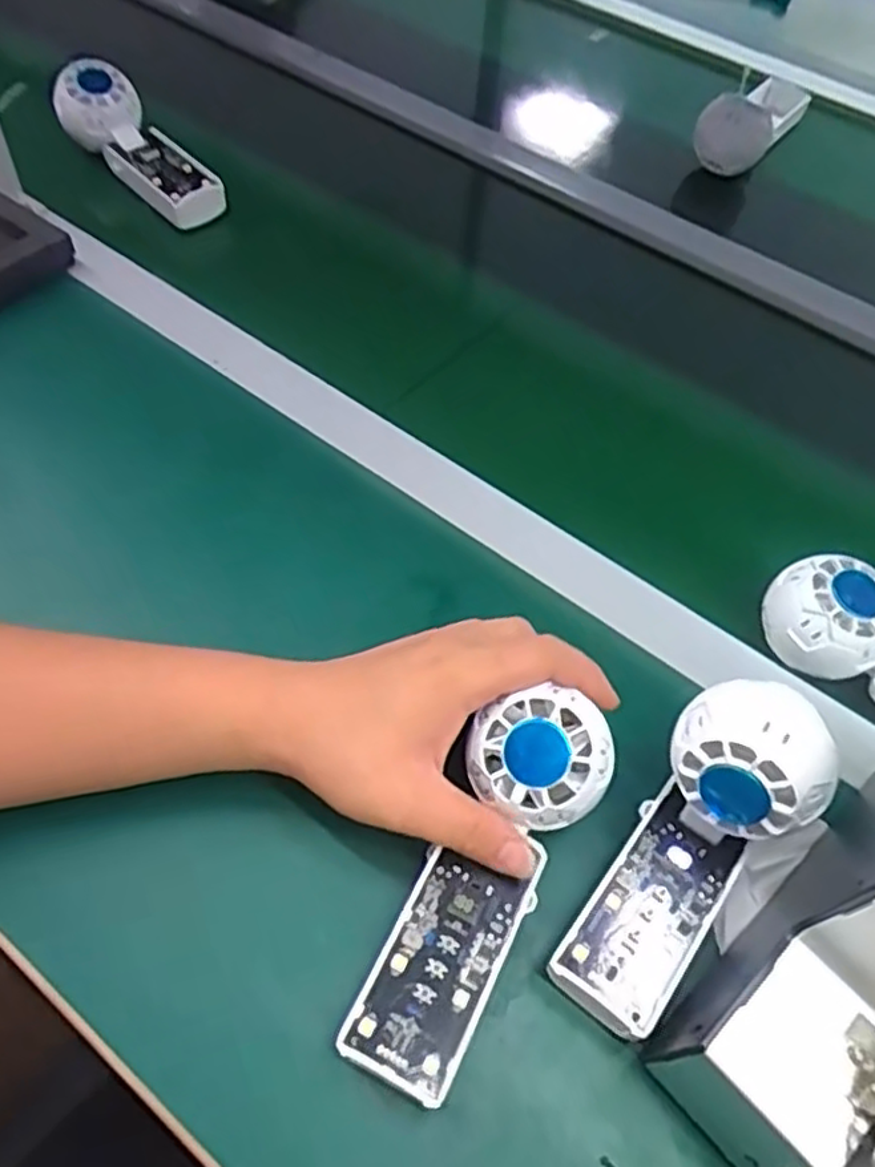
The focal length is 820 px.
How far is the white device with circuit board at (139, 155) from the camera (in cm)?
65.5
